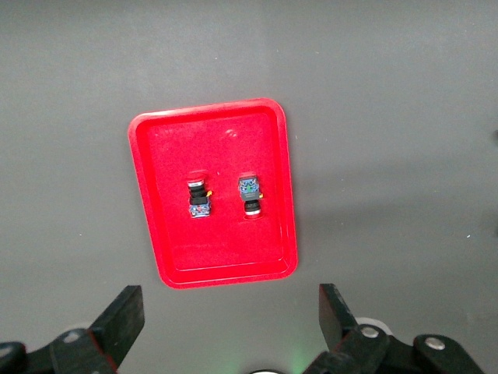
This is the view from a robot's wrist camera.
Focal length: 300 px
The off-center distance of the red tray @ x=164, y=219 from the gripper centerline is 6.1 inches to the left.
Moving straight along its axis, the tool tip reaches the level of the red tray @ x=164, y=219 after 15.8 inches.
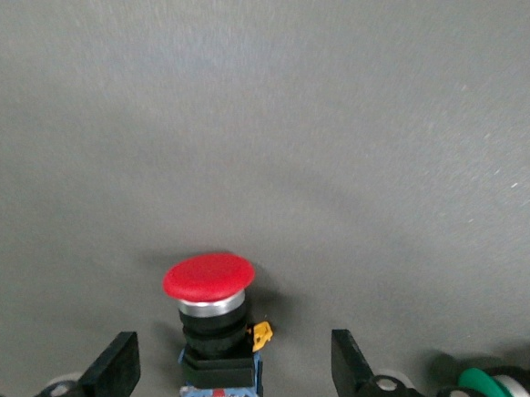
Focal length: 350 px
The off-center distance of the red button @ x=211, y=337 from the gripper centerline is 0.3 inches to the left.
